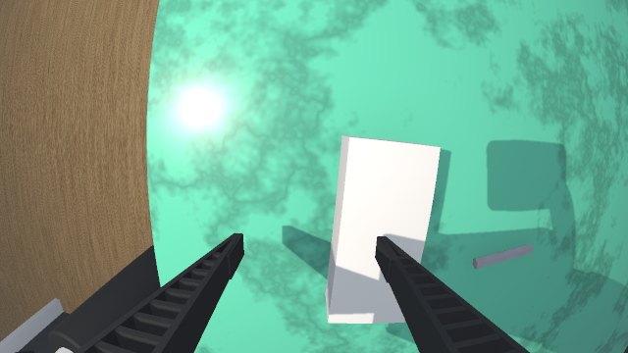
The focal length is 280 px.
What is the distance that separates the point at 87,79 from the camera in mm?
814

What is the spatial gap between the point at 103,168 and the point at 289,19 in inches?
41.95

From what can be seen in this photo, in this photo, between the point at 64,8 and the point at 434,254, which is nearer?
the point at 434,254

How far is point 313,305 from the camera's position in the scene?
0.190 meters

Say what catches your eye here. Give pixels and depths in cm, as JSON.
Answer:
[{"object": "block", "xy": [370, 211], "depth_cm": 14.4}]

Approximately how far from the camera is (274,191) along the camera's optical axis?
0.574ft

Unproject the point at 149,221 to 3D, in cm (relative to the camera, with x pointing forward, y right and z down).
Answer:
(91.1, -60.0, 16.3)

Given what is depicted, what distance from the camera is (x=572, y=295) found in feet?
0.654

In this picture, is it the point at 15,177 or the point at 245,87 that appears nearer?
the point at 245,87

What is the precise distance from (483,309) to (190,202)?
0.247 m

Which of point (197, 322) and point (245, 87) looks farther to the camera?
point (245, 87)

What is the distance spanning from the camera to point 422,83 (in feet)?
0.538

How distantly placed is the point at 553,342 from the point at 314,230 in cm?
33.1

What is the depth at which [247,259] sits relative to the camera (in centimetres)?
18.3

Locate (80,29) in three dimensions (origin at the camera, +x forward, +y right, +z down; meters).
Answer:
(0.774, -0.952, -0.599)

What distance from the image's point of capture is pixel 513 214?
18.0cm

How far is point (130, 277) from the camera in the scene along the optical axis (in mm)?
323

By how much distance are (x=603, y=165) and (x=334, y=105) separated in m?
0.274
